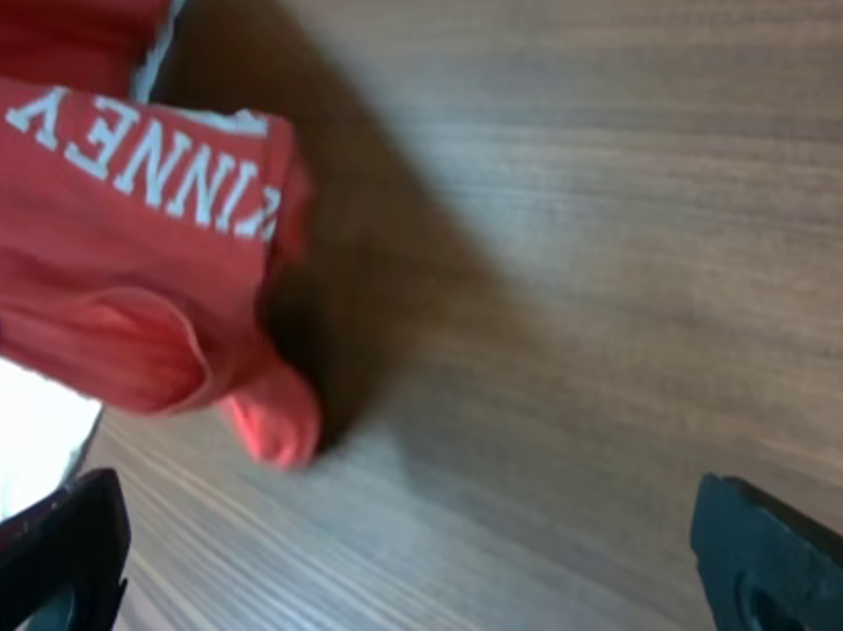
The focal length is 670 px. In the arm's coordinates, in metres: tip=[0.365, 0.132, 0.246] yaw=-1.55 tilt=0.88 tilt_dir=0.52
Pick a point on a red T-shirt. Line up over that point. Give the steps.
Red T-shirt: pixel (68, 209)
Where the gripper would land: (707, 487)
Error right in the picture ≈ -0.237 m
Error up in the picture ≈ 0.120 m
Picture right, in the arm's axes = (cos(yaw), sin(yaw)) = (cos(-1.55), sin(-1.55)) = (0.021, -1.000)
Picture up, in the arm's axes = (-sin(yaw), cos(yaw)) = (1.000, 0.021)
Move = error right × picture right + error up × picture up = -0.237 × (0.021, -1.000) + 0.120 × (1.000, 0.021) = (0.115, 0.240) m
Target = tip + move = (0.365, 0.132) + (0.115, 0.240) = (0.480, 0.372) m
Length of the move = √(0.115² + 0.240²) = 0.266 m
Lined up before the move (within 0.02 m)? 0.266 ≥ 0.02, so no
